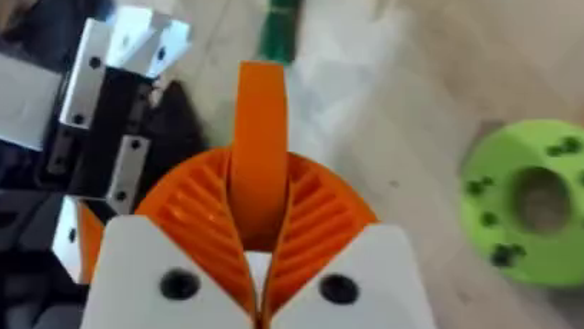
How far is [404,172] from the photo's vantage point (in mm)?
376

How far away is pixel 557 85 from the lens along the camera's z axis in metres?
0.307

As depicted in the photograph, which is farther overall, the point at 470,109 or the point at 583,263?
the point at 470,109

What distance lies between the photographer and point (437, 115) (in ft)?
1.184

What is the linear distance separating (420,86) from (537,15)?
0.275ft

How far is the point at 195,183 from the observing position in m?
0.145

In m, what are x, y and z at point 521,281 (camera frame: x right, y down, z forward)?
(0.129, 0.066, 0.312)

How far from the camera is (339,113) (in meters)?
0.425

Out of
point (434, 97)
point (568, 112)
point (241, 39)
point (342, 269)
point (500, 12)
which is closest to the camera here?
point (342, 269)

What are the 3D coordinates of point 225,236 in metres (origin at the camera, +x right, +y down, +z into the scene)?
(-0.017, 0.018, 0.129)

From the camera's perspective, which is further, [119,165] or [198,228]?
[119,165]

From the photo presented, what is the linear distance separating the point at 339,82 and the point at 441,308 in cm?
18.7

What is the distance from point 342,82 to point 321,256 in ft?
1.027

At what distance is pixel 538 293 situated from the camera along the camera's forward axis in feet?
0.997

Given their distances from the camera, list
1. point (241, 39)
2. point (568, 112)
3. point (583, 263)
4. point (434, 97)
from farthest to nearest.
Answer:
point (241, 39)
point (434, 97)
point (568, 112)
point (583, 263)

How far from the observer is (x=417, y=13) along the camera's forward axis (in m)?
0.380

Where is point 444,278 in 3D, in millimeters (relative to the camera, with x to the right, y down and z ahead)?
(96, 73, 347)

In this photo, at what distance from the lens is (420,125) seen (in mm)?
369

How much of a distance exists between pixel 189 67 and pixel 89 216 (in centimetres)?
30.4

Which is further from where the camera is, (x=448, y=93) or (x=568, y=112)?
(x=448, y=93)

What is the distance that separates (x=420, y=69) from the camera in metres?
0.373

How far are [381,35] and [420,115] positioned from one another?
0.074 metres

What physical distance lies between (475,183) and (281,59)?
0.211m
